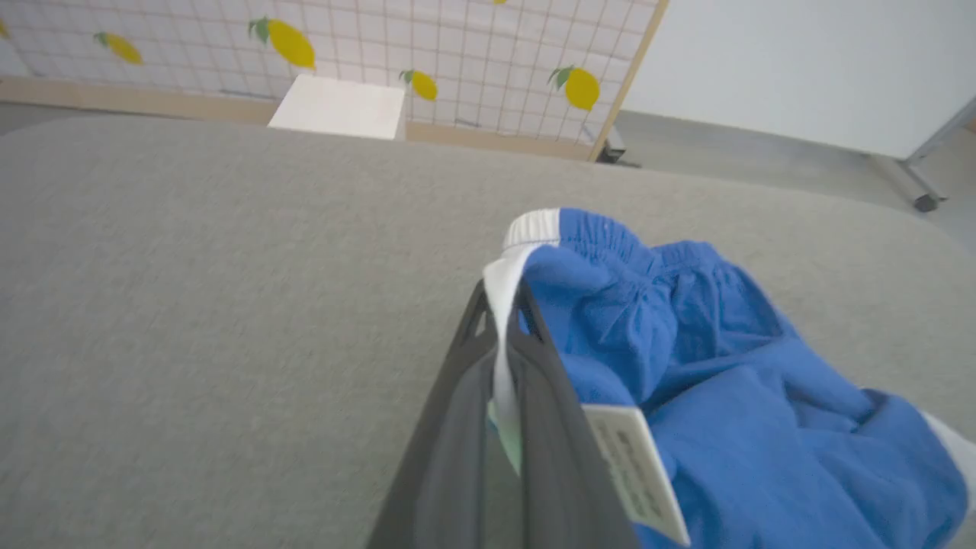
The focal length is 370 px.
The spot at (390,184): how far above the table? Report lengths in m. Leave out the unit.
0.000
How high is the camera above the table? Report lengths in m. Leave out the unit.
0.206
